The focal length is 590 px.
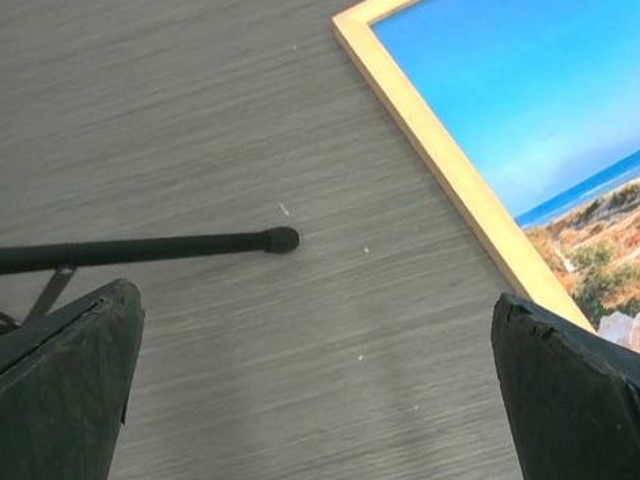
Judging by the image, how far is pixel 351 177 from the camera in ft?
1.39

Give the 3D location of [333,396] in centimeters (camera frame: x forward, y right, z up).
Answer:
(36.8, 0.9, -9.8)

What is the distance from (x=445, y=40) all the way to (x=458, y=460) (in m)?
0.31

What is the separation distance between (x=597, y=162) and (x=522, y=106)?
0.07 meters

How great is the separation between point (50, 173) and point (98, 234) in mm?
75

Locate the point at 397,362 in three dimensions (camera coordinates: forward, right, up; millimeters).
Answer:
(370, 49, -77)

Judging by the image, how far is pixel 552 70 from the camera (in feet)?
1.40

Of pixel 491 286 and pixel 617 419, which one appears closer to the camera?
pixel 617 419

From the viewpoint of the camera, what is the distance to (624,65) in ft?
1.37

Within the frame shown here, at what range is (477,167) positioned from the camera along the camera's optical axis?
40.6cm

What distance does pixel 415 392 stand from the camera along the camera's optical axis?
0.36 metres

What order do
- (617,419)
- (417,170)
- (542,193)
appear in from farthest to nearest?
(417,170)
(542,193)
(617,419)

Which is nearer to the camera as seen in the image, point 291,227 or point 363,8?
point 291,227

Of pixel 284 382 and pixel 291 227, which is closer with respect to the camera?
pixel 284 382

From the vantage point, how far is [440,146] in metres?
0.41

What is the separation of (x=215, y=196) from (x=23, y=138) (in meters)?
0.18

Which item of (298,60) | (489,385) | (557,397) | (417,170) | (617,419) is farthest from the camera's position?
(298,60)

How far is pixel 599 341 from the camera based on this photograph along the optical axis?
0.11 meters

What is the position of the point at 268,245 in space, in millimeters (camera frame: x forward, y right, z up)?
(386, -34, -3)

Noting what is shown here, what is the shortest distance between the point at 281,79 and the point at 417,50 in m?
0.11

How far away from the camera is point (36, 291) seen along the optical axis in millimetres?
430

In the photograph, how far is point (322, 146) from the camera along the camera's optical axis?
438mm

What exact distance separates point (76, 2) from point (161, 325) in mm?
330
